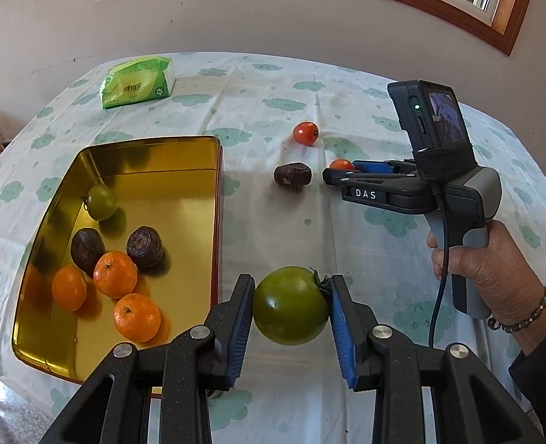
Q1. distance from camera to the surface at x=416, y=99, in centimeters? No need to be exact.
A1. Its depth is about 15 centimeters.

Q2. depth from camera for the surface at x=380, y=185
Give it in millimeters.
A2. Estimated at 193 millimeters.

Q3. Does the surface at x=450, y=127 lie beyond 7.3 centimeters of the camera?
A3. yep

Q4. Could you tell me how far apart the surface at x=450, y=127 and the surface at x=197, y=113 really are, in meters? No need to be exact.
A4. It comes to 0.35 meters.

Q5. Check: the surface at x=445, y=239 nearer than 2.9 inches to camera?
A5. nope

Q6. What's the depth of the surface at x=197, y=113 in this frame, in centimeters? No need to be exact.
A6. Close to 37 centimeters.

